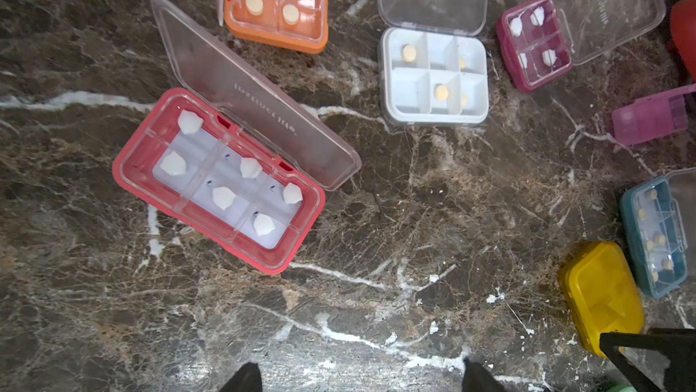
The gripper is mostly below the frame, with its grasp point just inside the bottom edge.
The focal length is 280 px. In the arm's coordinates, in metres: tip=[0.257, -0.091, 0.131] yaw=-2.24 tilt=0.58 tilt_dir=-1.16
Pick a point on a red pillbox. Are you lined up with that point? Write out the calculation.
Red pillbox: at (218, 181)
Spot straight below the gripper: (311, 299)
Error right in the image ≈ -0.063 m
Error up in the image ≈ 0.079 m
Image right, in the arm's axes = (cos(yaw), sin(yaw)) = (cos(-2.24), sin(-2.24)) = (-0.620, -0.784)
Image up, in the arm's axes = (-sin(yaw), cos(yaw)) = (0.784, -0.620)
Move = error right × image right + error up × image up = -0.063 × (-0.620, -0.784) + 0.079 × (0.784, -0.620) = (0.101, 0.000) m
New position = tip + move = (0.257, -0.091) + (0.101, 0.000) = (0.358, -0.091) m
Distance to move = √(0.101² + 0.000²) = 0.101 m
Lined up (within 0.02 m)? 0.101 ≥ 0.02, so no
